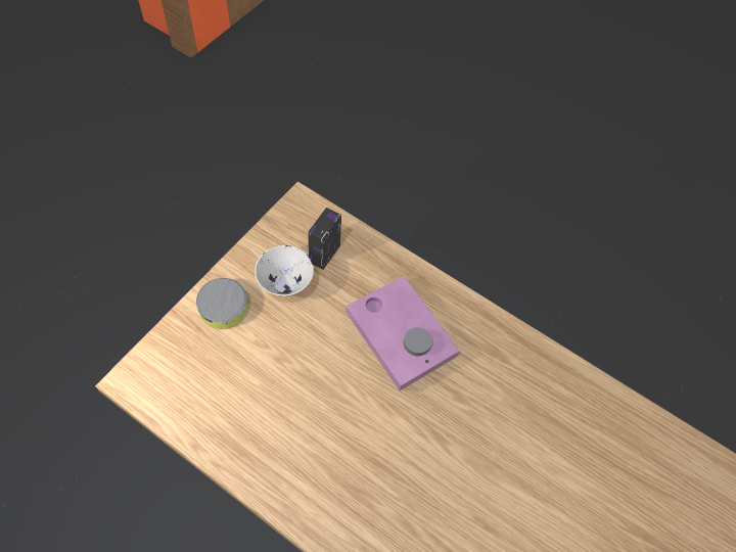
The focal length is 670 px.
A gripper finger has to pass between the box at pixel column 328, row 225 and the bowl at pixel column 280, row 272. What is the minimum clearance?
about 11mm
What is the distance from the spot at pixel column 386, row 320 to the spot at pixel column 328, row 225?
about 191mm
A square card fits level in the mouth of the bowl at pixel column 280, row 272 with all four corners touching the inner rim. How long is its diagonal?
about 97mm
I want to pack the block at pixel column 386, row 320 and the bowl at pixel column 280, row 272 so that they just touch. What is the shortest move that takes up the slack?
about 76mm
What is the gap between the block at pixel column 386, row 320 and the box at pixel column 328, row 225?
about 94mm
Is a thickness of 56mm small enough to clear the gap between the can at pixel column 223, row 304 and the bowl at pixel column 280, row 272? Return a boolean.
false
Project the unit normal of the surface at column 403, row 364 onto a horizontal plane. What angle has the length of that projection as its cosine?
about 90 deg
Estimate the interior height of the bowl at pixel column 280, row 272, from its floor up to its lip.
about 47mm
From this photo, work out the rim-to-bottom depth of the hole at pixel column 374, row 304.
about 13mm
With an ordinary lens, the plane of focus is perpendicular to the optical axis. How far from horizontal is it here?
about 30 deg
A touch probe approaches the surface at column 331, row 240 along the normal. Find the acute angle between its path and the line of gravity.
about 90 deg
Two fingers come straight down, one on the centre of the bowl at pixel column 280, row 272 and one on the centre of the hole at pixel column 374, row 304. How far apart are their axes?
about 164mm
